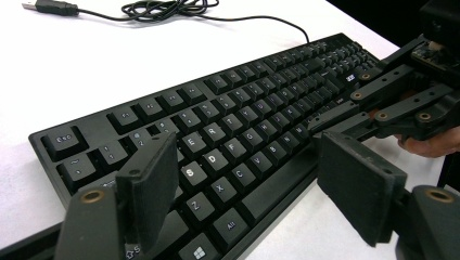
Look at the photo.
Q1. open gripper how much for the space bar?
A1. My estimate is 1.6 cm.

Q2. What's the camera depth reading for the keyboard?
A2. Its depth is about 19.6 cm.

